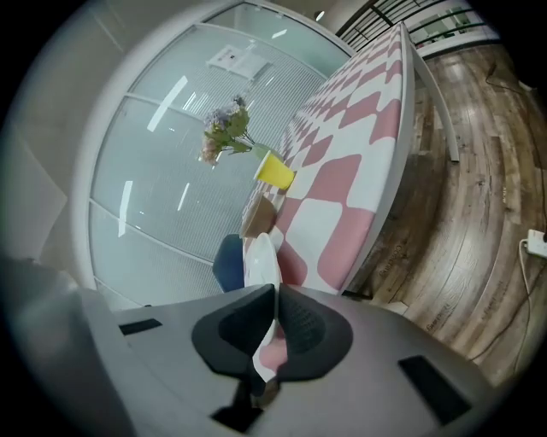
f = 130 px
Estimate the camera's range to point (327, 121). Report lengths in mm. Tell me briefly.
Answer:
273 millimeters from the camera.
Pick the farther one: point (299, 158) or point (238, 145). Tell me briefly.
Answer:
Point (238, 145), by depth.
Could you figure out which of point (287, 148) and point (272, 186) is farther away? Tell me briefly.
Answer:
That would be point (287, 148).
Distance from camera to point (226, 195): does it exceed 2000 millimeters?
Answer:
no
distance point (196, 269) and point (238, 145)
Report lengths in mm. Tell me briefly.
Answer:
Just about 1225 millimeters.
From where this photo was taken, how far away is point (196, 269), in mm? Tell me briefly.
Answer:
1141 millimeters.
